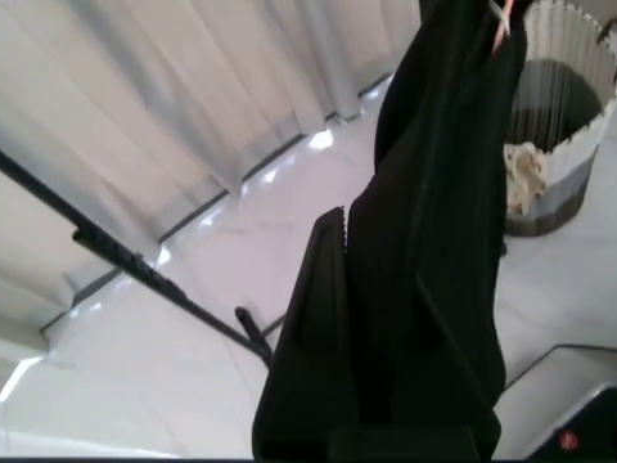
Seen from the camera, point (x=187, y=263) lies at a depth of 1.55 meters.
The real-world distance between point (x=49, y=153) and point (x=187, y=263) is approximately 0.56 meters.
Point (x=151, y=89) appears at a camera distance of 1.28 meters.
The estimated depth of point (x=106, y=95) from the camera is 1.22 meters.
